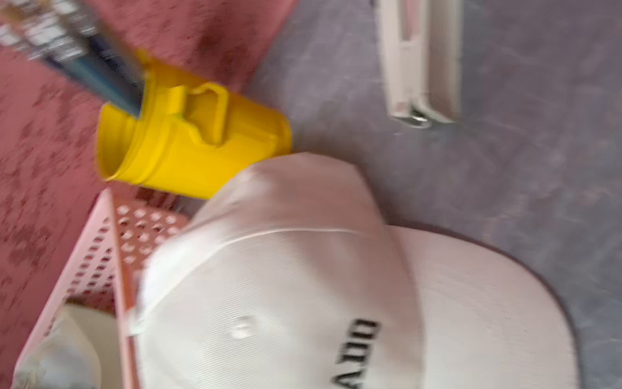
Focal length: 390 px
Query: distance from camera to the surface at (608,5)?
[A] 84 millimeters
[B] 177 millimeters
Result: B
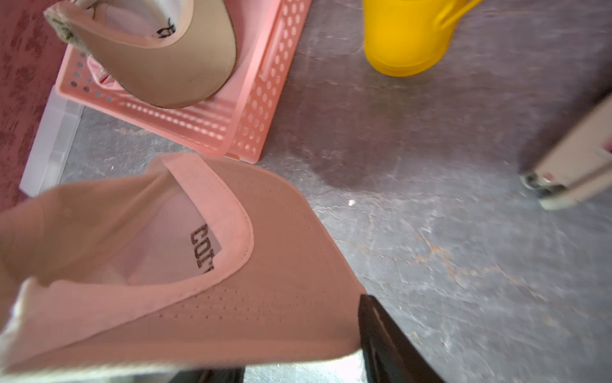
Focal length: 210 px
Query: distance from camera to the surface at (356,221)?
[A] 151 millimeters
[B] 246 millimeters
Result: B
